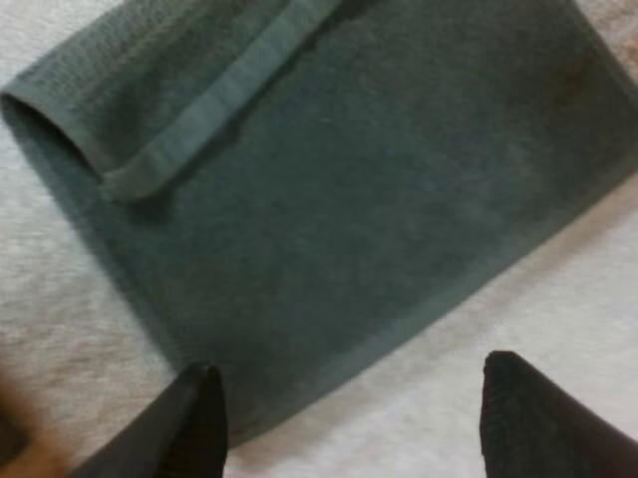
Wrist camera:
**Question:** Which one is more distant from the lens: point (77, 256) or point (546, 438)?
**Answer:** point (77, 256)

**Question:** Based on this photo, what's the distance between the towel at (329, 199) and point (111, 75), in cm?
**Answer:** about 12.0 centimetres

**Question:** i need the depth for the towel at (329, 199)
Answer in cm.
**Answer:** about 30.0 centimetres

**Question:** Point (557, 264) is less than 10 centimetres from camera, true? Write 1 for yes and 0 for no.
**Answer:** 0

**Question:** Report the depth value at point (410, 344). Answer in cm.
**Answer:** about 29.6 centimetres

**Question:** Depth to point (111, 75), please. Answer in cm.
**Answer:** about 29.2 centimetres

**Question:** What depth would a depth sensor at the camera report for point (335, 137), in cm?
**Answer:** about 30.6 centimetres

